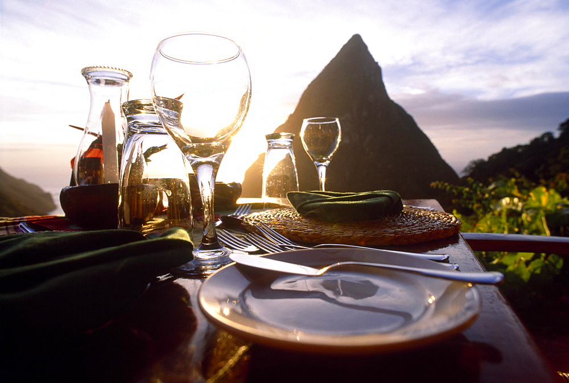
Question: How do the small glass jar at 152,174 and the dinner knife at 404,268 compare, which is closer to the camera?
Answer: The nearer to the camera, of the small glass jar at 152,174 and the dinner knife at 404,268, is the dinner knife.

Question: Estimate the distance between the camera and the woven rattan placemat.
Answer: From where the picture was taken, the woven rattan placemat is about 44.6 centimeters away.

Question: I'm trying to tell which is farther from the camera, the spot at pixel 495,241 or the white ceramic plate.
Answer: Comparing the white ceramic plate and the spot at pixel 495,241, the more distant object is the spot at pixel 495,241.

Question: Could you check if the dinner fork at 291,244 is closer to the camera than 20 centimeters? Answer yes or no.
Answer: No

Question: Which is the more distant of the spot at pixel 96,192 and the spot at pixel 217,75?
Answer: Of the spot at pixel 96,192 and the spot at pixel 217,75, the camera is farther from the spot at pixel 96,192.

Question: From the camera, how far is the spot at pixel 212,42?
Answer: From the lens, the spot at pixel 212,42 is about 34.4 centimeters away.

